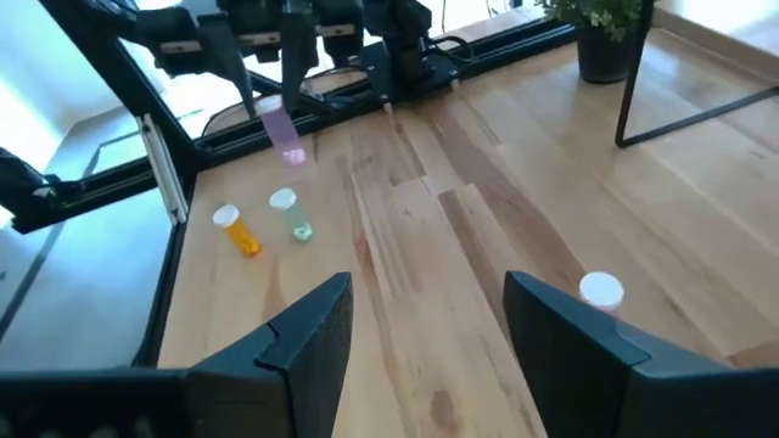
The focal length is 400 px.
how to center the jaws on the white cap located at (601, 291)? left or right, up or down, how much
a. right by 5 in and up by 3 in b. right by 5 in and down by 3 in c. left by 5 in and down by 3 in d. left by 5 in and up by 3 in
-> b
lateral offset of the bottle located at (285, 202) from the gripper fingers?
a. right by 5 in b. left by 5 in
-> b
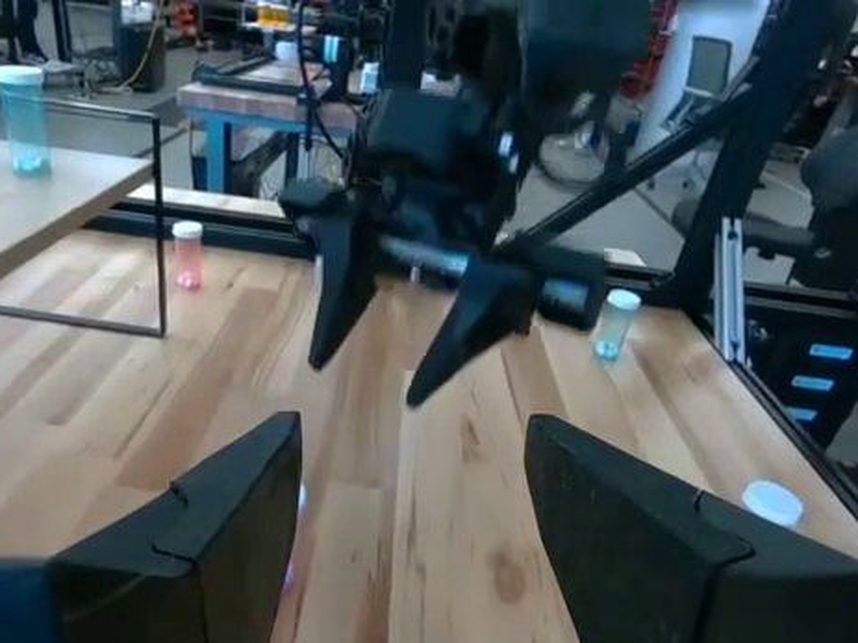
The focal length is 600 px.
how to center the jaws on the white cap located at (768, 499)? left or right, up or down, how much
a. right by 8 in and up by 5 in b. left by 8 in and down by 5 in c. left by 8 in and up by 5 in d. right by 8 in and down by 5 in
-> d
